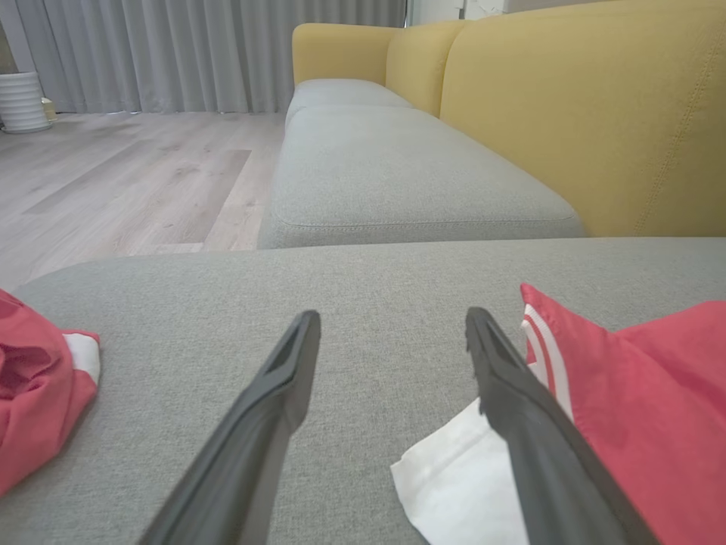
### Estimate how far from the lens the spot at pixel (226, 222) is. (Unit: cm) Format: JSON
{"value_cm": 139.7}

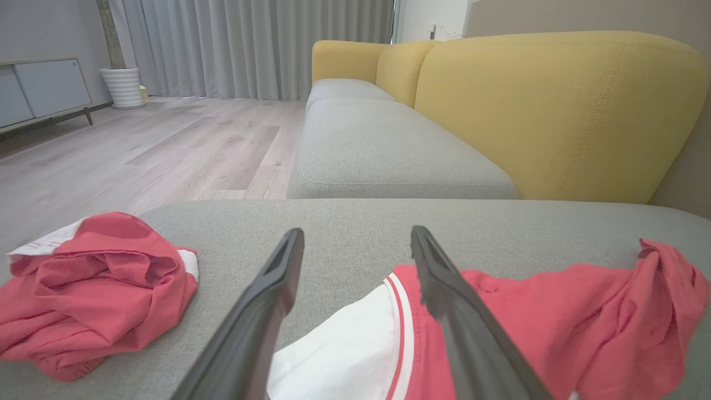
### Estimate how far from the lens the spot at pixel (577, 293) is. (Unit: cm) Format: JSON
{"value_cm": 20.5}

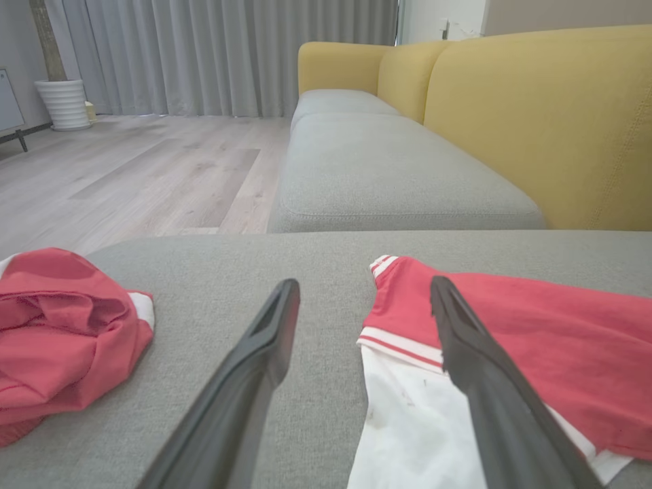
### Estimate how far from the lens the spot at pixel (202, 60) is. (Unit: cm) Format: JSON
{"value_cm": 342.7}

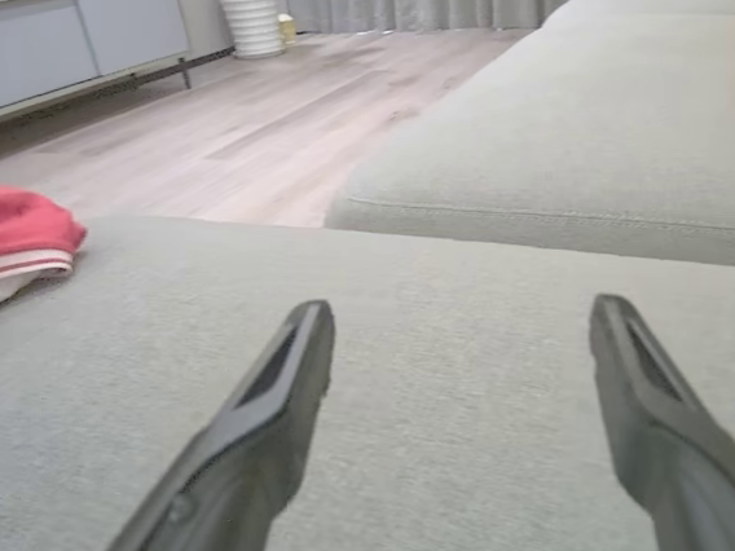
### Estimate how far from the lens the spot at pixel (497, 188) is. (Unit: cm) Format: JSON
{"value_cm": 63.8}

